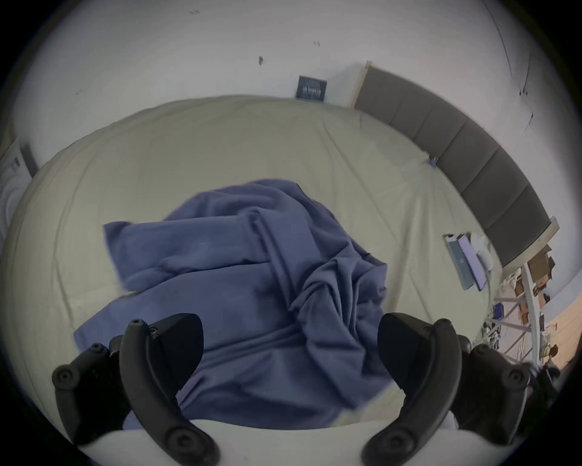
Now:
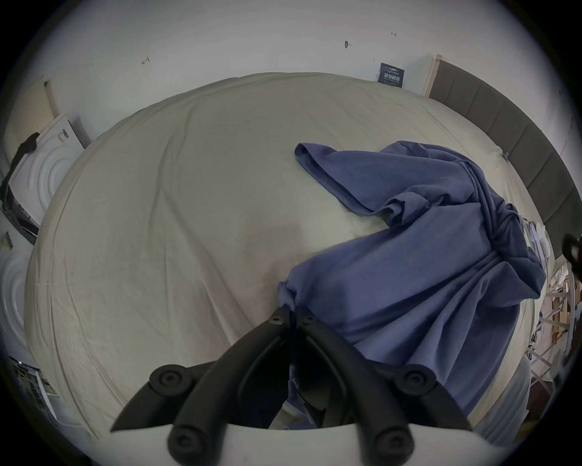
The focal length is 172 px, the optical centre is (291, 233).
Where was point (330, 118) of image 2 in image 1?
[165, 170]
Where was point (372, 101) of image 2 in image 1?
[242, 129]
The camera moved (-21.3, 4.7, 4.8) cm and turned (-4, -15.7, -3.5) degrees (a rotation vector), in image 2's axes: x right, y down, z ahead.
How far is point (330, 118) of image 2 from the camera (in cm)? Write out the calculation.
In image 1: (165, 170)
Lens distortion: too large to triangulate
Depth ≈ 24.1 cm
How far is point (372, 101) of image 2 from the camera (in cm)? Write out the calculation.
In image 1: (242, 129)
Lens distortion: too large to triangulate
Depth ≈ 32.4 cm
